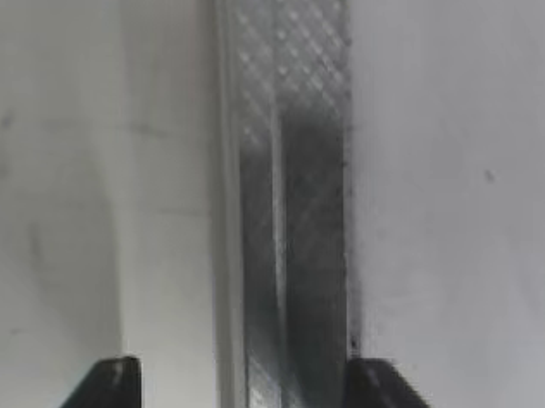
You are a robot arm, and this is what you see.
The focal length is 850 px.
The point at x=185, y=117 lies at roughly 12.2cm from the camera.
The range from the camera to the point at x=316, y=279 is 12.5cm.
In camera coordinates, the point at x=363, y=350 has a depth of 13.0cm.
From the look of it, the point at x=142, y=188 is 12.4cm from the camera.
The point at x=363, y=350 lies at a distance from the point at x=185, y=117 of about 4.4cm.
The estimated depth of the point at x=506, y=198 from the camera is 13.1cm.
The z-distance from the camera to the point at x=106, y=317 is 12.7cm.
